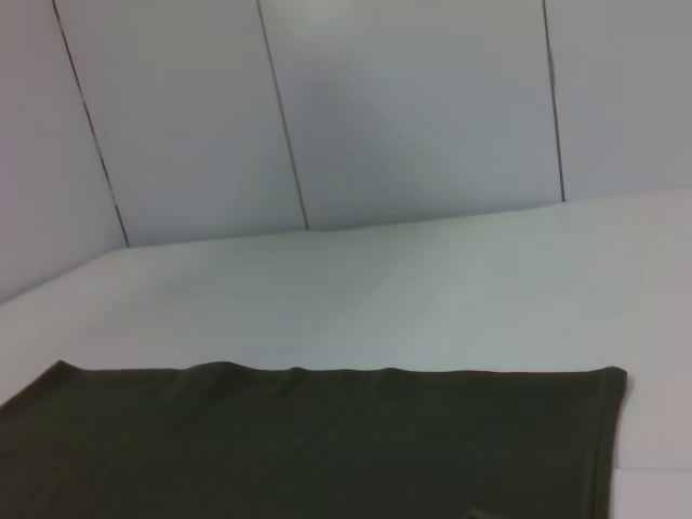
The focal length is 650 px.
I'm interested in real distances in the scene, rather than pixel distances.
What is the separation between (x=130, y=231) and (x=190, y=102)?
0.950 ft

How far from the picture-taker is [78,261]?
1120 mm

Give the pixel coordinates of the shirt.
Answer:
[314, 442]

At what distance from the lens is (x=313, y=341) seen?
24.15 inches

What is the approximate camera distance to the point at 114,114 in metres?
1.109

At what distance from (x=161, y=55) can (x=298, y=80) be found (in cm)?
24.0

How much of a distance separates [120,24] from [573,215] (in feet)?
2.442

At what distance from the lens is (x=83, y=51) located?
108.4 centimetres

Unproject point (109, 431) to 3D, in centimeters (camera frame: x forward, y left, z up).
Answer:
(51.6, 18.9, -13.3)

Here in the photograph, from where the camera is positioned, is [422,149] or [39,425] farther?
[422,149]

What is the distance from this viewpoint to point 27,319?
0.879 meters

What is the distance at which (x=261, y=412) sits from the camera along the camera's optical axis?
496 mm

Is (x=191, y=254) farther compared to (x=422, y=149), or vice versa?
(x=191, y=254)

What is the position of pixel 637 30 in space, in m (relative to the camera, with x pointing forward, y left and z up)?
(0.788, -0.340, 0.276)

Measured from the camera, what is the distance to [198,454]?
455mm

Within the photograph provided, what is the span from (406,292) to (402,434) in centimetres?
27.4

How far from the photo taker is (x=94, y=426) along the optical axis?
530 millimetres

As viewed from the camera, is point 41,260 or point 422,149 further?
point 41,260
